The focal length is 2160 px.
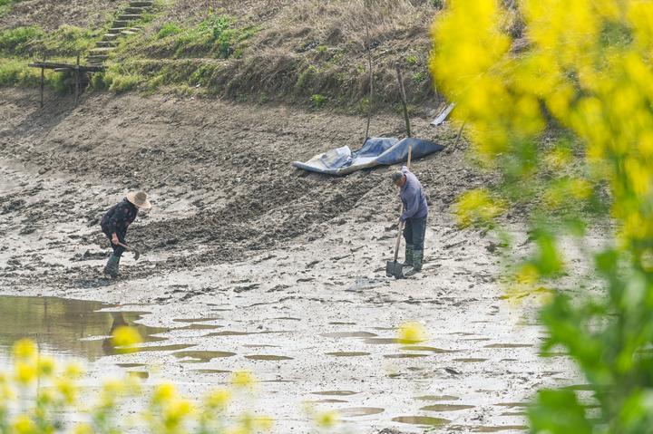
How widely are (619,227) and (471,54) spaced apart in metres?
0.72

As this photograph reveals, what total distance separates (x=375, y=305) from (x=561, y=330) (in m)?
20.9

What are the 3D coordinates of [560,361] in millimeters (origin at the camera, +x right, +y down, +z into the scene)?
(1966, 1214, 18172)

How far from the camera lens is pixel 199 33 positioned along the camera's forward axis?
55000 mm

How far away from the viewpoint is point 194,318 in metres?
25.6

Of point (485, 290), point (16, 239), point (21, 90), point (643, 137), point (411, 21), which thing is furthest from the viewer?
point (21, 90)

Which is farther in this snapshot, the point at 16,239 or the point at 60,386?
the point at 16,239

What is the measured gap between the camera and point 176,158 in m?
43.9

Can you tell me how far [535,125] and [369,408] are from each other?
35.8 feet

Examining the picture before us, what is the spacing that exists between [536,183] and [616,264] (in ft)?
3.63

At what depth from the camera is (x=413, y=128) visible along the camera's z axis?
39.0 meters

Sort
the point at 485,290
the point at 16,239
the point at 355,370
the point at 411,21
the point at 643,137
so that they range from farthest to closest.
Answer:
the point at 411,21 > the point at 16,239 > the point at 485,290 > the point at 355,370 > the point at 643,137

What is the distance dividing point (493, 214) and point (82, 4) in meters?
64.9

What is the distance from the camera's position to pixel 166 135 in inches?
1832

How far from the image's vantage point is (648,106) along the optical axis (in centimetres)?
575

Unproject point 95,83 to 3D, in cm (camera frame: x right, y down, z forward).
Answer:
(-588, -340, 5500)

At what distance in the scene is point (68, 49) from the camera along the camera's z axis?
62.4 m

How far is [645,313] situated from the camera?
14.0ft

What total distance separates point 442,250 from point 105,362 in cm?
971

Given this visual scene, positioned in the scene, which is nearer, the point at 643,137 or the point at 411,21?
the point at 643,137

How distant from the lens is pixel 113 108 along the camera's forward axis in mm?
51781

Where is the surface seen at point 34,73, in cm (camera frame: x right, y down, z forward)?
(-806, -396, 5962)

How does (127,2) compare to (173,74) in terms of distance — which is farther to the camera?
(127,2)
